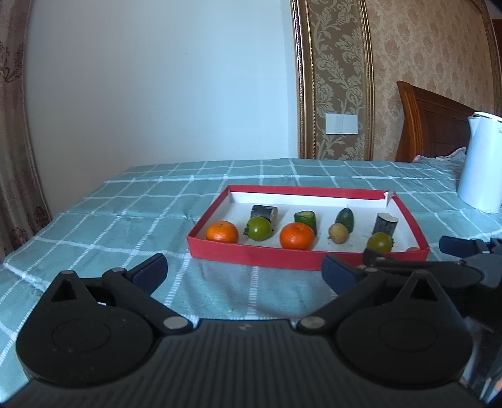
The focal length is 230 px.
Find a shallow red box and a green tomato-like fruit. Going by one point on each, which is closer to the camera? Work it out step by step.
Shallow red box: pixel (232, 206), depth: about 43.3 cm
Green tomato-like fruit: pixel (259, 228), depth: about 31.0 cm
Compare the depths: 31.0 < 43.3
Closer to the camera: green tomato-like fruit
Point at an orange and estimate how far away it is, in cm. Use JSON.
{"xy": [297, 235], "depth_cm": 27.9}
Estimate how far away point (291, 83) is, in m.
0.848
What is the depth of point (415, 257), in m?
0.218
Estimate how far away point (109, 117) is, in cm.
80.9
